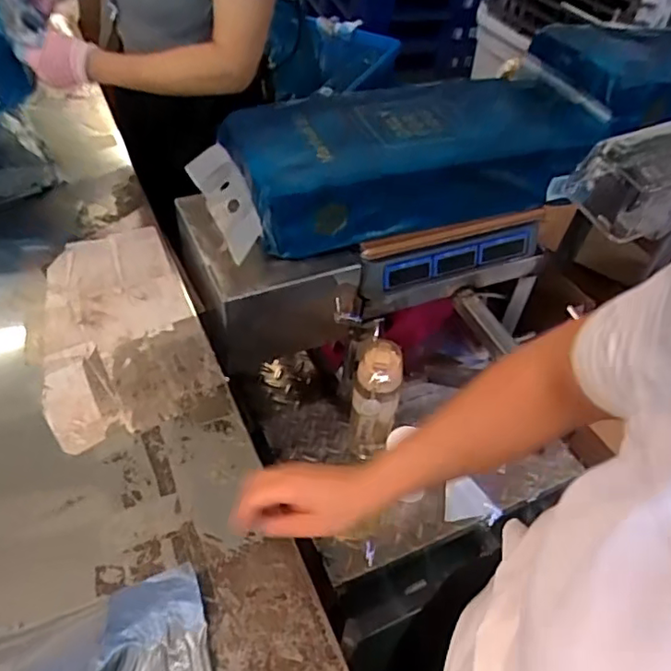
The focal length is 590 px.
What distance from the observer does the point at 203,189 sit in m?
0.858

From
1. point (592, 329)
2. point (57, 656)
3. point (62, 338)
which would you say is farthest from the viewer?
point (62, 338)

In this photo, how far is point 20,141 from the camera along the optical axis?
102.1 centimetres

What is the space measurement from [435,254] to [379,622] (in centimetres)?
76.5

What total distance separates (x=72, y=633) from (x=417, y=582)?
0.911m

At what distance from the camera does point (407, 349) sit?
1159mm

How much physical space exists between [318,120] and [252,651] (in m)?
0.651

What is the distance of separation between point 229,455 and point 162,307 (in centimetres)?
25.3

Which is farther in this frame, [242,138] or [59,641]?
[242,138]

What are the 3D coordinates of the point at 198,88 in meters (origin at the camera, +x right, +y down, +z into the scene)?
(-0.221, -0.400, 0.953)

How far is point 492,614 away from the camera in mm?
420

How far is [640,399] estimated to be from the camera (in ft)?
0.981

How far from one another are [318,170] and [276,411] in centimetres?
46.4

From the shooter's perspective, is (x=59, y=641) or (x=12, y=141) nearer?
(x=59, y=641)

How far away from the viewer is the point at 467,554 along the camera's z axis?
4.031 feet

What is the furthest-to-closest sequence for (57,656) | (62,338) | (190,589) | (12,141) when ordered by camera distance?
(12,141) > (62,338) > (190,589) > (57,656)

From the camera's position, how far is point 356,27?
2.345 metres

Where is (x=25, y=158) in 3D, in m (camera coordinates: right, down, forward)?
(-0.518, -0.296, 0.986)

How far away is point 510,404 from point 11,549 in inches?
19.46

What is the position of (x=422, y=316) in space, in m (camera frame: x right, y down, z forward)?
(0.161, -0.035, 1.091)

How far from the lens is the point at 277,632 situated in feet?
1.818

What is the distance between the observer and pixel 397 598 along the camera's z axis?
1.205 meters

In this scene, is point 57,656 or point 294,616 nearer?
point 57,656
